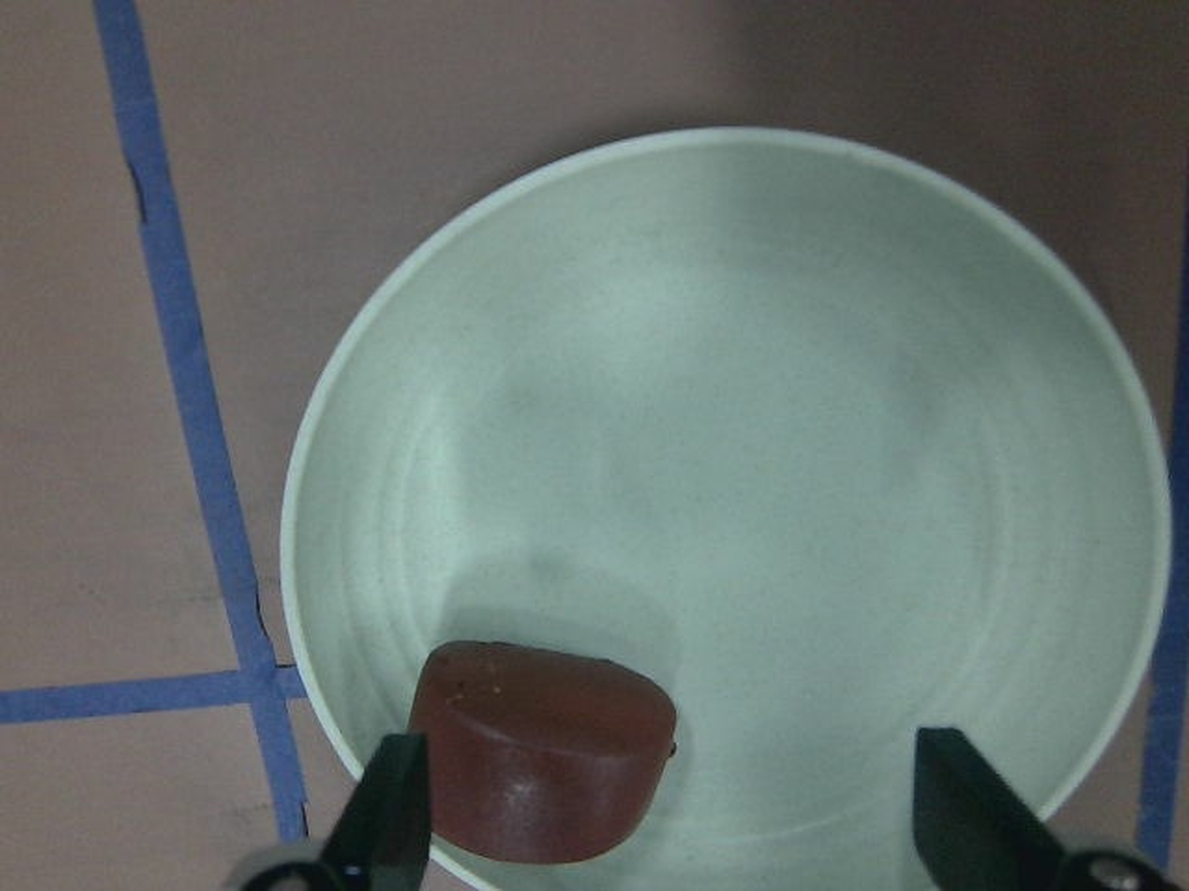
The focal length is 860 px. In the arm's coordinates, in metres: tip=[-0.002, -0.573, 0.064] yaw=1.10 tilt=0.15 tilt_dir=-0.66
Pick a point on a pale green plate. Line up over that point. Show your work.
Pale green plate: pixel (740, 416)
Spot straight below the gripper: (654, 609)
Error right in the picture: about 0.020 m
Error up in the picture: about 0.051 m
Picture right, in the arm's axes = (cos(yaw), sin(yaw)) = (cos(1.10), sin(1.10)) = (0.454, 0.891)
Picture up, in the arm's axes = (-sin(yaw), cos(yaw)) = (-0.891, 0.454)
Move = error right * picture right + error up * picture up = 0.020 * (0.454, 0.891) + 0.051 * (-0.891, 0.454) = (-0.036, 0.041) m
Goal = tip + move = (-0.002, -0.573) + (-0.036, 0.041) = (-0.038, -0.532) m
Length of the move = sqrt((-0.036)^2 + 0.041^2) = 0.055 m
Lined up before the move (within 0.02 m)? 0.055 >= 0.02, so no
